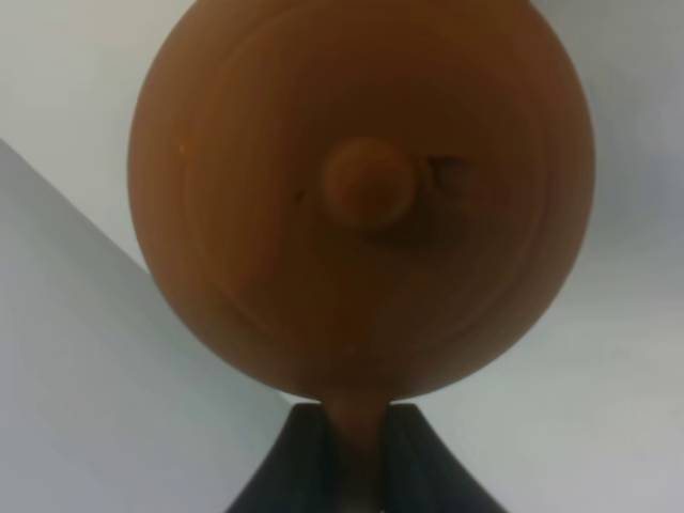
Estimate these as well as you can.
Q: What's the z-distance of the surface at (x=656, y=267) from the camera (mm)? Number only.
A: 198
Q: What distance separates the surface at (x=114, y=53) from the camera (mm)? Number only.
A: 237
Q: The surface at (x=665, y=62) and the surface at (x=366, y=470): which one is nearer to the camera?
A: surface at (x=366, y=470)
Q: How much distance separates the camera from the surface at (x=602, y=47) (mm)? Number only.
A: 161
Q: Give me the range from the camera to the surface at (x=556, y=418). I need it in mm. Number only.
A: 269
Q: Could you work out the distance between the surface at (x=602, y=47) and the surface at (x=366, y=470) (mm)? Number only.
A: 119
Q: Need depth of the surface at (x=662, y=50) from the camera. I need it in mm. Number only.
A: 155
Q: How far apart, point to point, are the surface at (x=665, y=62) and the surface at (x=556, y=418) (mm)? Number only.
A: 160
